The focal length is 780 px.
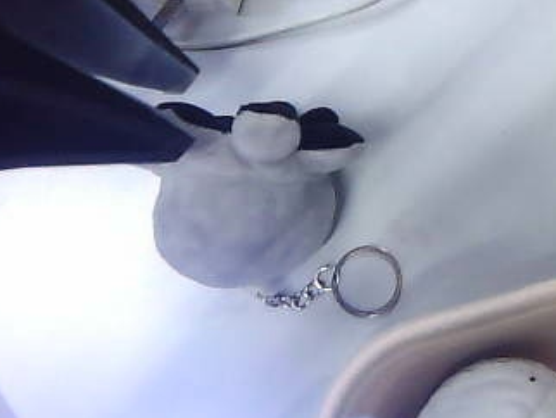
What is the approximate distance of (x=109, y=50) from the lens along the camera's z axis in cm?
23.2

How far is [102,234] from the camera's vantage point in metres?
0.33

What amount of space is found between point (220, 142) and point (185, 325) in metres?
0.09

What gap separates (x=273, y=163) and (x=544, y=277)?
0.331 feet

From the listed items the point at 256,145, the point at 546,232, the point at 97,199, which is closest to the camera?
the point at 256,145

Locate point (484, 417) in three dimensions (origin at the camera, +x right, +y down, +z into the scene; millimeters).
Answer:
(55, 56, 211)

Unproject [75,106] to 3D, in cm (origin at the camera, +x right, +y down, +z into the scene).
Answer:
(-5.0, -2.6, 20.3)

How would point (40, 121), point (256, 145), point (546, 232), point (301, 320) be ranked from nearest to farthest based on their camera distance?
1. point (40, 121)
2. point (256, 145)
3. point (546, 232)
4. point (301, 320)

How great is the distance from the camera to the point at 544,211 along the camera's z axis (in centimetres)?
26.5

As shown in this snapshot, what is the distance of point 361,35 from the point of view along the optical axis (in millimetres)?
310

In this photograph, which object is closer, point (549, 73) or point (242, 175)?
point (242, 175)

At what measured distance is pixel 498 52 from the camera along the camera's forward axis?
0.939 ft

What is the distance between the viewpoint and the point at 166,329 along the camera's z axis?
1.007 feet

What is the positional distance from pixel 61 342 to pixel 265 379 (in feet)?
0.28

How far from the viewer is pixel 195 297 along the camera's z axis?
306mm

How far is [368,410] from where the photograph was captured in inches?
9.07

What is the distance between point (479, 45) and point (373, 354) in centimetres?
13.2

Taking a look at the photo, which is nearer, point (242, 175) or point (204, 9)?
point (242, 175)

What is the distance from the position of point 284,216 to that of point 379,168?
0.06 metres

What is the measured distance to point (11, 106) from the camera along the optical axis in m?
0.20

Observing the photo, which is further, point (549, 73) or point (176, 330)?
point (176, 330)

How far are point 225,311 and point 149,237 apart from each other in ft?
0.15

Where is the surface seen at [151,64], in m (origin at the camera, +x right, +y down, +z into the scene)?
(-0.037, -0.042, 0.236)
